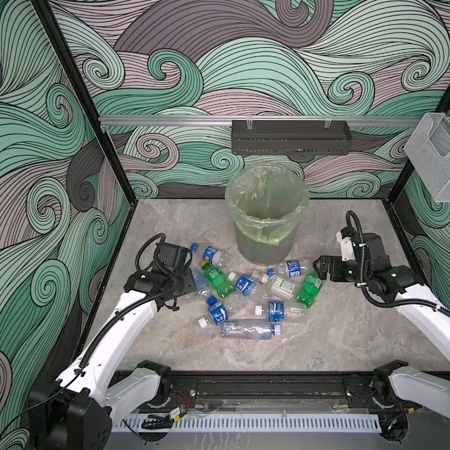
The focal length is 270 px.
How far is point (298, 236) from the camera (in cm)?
109.9
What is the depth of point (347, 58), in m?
0.836
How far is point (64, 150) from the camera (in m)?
0.835
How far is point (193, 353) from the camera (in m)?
0.822
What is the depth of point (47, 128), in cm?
75.5
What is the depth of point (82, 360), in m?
0.420
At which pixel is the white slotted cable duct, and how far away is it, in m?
(216, 422), 0.711 m
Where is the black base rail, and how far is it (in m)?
(201, 391), 0.764 m
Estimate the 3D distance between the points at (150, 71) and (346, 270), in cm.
83.3
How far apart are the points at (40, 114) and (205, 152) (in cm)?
52.8
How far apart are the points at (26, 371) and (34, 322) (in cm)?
11.6
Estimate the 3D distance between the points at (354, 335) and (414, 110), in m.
0.795
